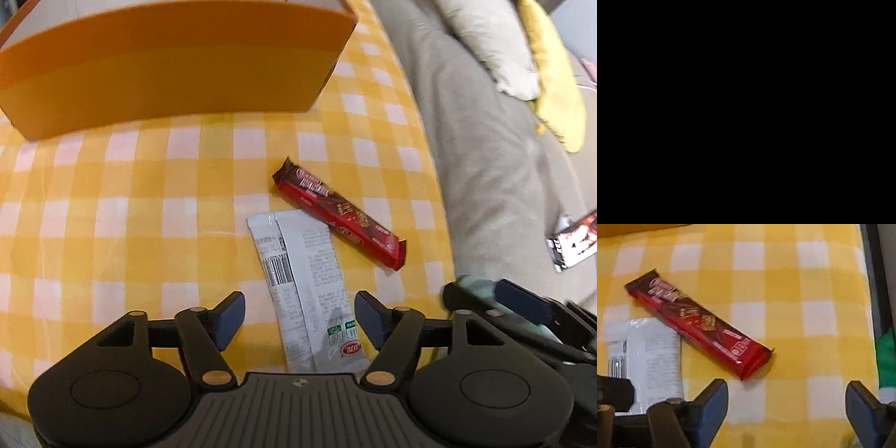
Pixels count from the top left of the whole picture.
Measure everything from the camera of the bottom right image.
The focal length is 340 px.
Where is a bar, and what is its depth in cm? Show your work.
Position in the image: (698, 326)
Opposite edges: (685, 340), (706, 309)
Apparent size = sqrt((706 - 685)^2 + (340 - 309)^2) = 37 px
Actual size ≈ 2.8 cm
Distance = focal length * actual size / apparent size = 340 * 2.8 / 37 = 25.7 cm
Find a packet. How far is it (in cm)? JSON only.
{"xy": [649, 355], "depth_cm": 23.2}
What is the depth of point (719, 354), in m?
0.227
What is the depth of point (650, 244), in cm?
29.6
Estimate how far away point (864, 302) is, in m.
0.276
